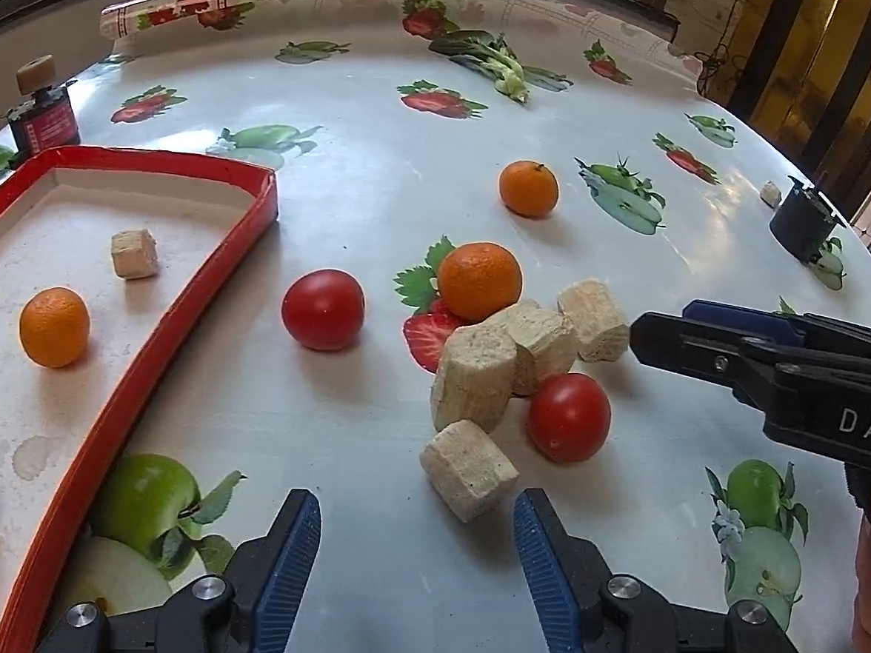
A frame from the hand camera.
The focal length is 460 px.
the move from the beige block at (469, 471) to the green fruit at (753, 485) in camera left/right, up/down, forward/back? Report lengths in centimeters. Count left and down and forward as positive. -14.8, 2.3, 3.5
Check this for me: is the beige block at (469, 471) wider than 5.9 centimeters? nope
